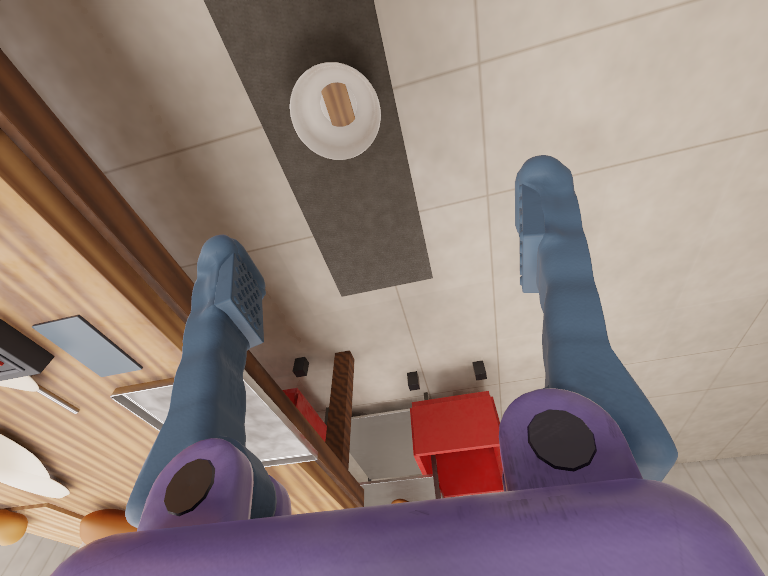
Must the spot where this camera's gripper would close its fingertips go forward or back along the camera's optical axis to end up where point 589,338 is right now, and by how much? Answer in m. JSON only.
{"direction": "back", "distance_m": 0.067}

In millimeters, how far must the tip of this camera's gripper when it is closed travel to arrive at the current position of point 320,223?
1496

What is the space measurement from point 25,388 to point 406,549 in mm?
1132

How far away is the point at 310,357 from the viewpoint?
2236mm

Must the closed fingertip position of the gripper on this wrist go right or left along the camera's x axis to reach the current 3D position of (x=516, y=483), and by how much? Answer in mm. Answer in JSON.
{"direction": "right", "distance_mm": 22}

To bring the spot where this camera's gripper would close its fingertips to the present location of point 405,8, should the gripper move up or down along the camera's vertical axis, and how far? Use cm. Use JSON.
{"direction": "up", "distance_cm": 84.4}

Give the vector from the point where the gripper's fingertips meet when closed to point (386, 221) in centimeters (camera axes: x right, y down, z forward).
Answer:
(1.4, -27.8, 144.3)

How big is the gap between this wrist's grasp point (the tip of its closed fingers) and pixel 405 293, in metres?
1.750

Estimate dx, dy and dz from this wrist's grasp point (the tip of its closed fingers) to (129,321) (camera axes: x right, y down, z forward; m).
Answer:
(-0.503, 0.089, 0.559)

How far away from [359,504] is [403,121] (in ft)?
5.461

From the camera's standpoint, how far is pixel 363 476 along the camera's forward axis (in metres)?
3.556

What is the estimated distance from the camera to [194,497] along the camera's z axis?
0.061 metres

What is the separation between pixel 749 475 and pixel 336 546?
5.021 metres

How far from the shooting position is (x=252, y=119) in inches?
50.63

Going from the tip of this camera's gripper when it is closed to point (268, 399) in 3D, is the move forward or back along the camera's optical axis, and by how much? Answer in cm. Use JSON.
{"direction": "forward", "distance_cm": 74.1}

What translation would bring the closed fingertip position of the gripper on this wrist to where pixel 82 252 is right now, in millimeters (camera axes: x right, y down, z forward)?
(-505, -37, 453)

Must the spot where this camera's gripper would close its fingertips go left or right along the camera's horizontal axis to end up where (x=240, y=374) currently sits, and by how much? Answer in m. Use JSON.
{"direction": "left", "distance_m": 0.040}

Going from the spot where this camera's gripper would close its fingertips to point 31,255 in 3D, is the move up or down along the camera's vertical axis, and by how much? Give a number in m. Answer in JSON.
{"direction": "up", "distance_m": 0.032}

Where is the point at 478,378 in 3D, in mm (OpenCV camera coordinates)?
(610, 584, 2251)

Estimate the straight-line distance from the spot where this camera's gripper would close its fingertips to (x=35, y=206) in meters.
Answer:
0.667
